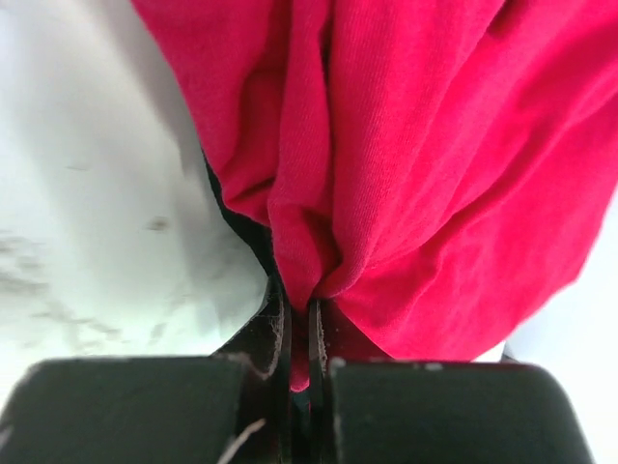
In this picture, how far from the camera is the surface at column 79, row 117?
9.2cm
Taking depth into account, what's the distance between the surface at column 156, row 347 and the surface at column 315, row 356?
7.5cm
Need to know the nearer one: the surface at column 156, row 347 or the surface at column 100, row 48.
the surface at column 100, row 48
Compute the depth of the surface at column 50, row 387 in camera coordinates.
3.2cm
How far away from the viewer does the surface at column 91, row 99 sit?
9.3cm
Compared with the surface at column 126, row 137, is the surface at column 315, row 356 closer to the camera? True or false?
true
